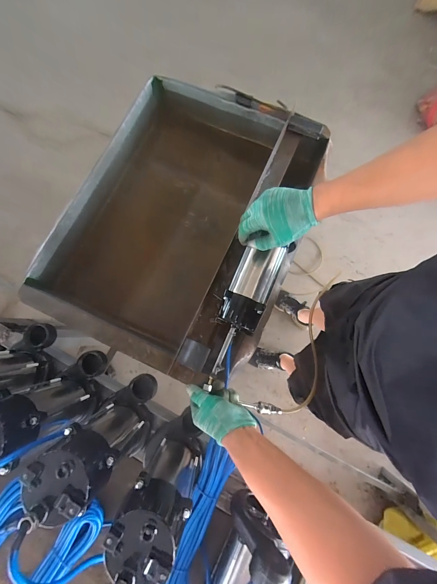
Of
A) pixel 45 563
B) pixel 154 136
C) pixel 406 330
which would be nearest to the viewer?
pixel 406 330

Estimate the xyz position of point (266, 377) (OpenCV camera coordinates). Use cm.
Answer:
(25.6, 45.6, 128.4)

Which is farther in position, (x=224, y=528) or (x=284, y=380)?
(x=284, y=380)

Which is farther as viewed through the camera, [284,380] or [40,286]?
[284,380]

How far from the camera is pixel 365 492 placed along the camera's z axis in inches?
44.84

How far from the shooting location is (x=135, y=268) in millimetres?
798

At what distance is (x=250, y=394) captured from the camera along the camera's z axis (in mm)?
1276

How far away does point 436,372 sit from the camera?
224 millimetres

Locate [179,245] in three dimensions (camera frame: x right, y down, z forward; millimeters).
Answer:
(-125, -149, 766)

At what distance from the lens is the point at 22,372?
479 millimetres

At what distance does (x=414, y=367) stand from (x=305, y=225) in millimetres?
246

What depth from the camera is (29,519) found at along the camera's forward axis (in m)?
0.278

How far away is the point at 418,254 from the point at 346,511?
61.30 inches

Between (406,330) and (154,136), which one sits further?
(154,136)

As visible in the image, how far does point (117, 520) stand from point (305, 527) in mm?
229

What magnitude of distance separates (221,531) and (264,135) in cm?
100.4

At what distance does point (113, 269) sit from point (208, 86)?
1.589 m

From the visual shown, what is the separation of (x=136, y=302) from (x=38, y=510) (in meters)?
0.592

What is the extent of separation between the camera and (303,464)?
46.63 inches

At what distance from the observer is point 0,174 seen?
143.3 centimetres

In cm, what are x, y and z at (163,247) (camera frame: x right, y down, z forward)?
(-17.8, -14.3, 77.4)

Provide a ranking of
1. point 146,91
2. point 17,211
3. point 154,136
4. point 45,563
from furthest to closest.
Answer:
point 17,211 → point 154,136 → point 146,91 → point 45,563

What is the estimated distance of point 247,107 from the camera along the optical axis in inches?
26.60
